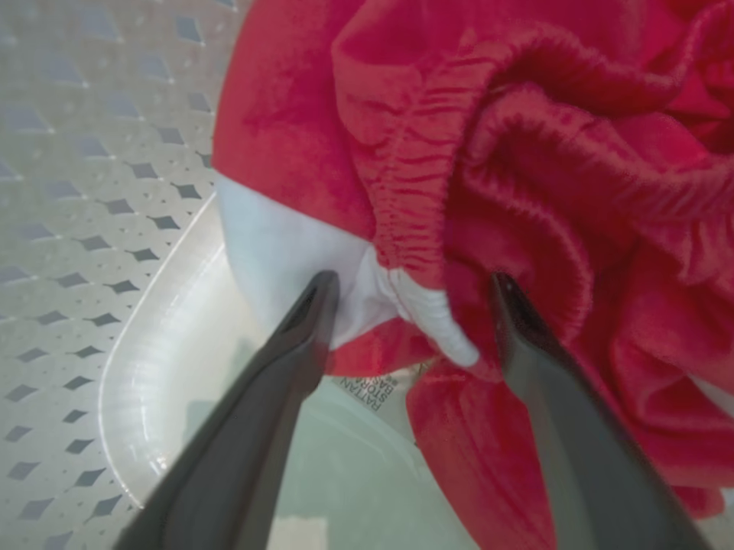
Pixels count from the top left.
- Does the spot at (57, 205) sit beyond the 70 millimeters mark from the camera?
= yes
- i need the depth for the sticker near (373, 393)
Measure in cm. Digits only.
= 14.5
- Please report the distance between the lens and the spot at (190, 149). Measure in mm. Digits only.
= 111
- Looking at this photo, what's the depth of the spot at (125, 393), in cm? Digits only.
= 14.0
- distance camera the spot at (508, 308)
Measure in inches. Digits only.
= 3.5
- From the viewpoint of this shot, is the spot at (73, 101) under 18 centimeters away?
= yes
